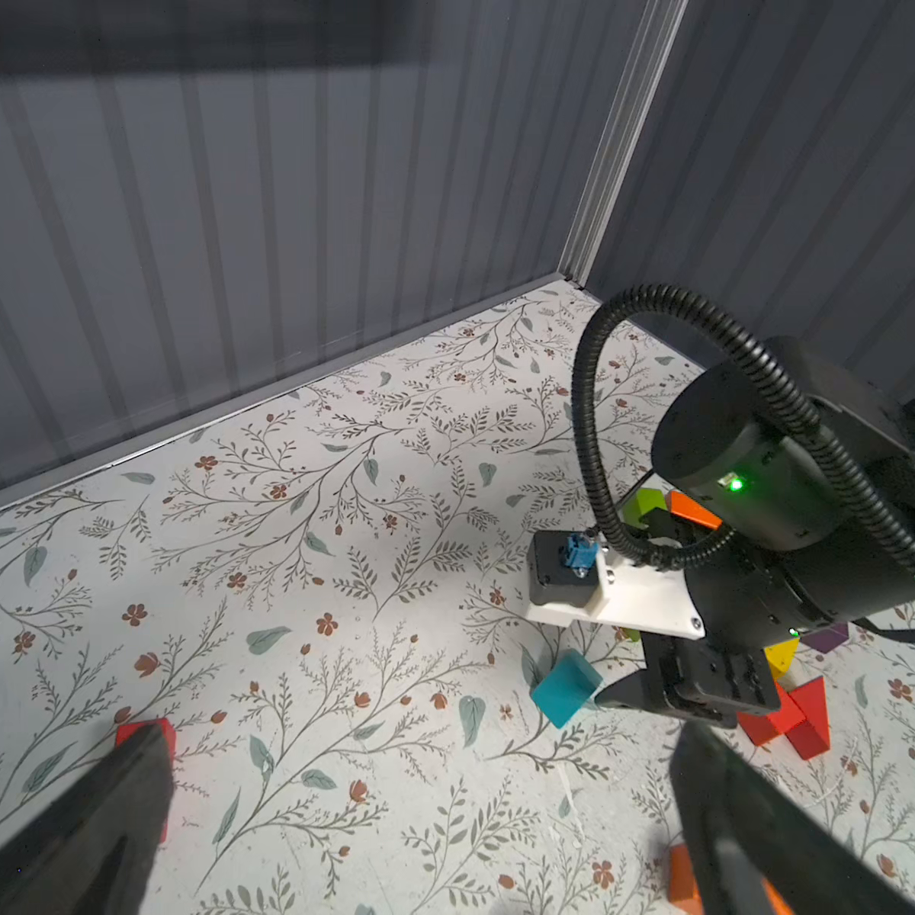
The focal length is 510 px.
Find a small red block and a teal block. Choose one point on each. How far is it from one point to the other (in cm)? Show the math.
Small red block: pixel (807, 735), depth ≈ 37.3 cm
Teal block: pixel (568, 688), depth ≈ 37.3 cm
Offset across the image ≈ 17.8 cm
Depth offset = 37.3 − 37.3 = 0.0 cm
Straight-line distance = √(offset across the image² + depth offset²) = √(17.8² + 0.0²) = 17.8 cm
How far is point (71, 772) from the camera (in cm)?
31.7
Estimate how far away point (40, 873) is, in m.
0.064
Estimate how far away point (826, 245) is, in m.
0.609
